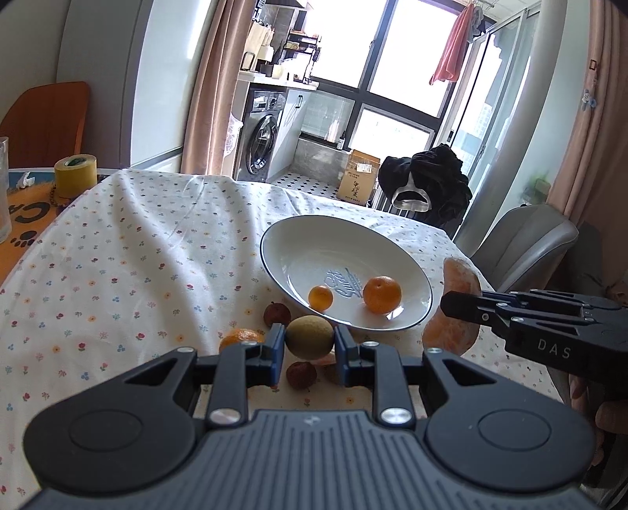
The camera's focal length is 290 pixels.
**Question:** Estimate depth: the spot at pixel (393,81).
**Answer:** Approximately 228.3 centimeters

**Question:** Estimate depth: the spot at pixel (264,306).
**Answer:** Approximately 28.7 centimeters

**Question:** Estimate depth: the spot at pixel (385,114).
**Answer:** Approximately 247.9 centimeters

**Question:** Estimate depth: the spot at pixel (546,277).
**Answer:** Approximately 103.2 centimeters

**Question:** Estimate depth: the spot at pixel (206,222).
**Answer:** Approximately 38.6 centimeters

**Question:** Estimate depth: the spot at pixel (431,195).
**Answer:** Approximately 119.2 centimeters

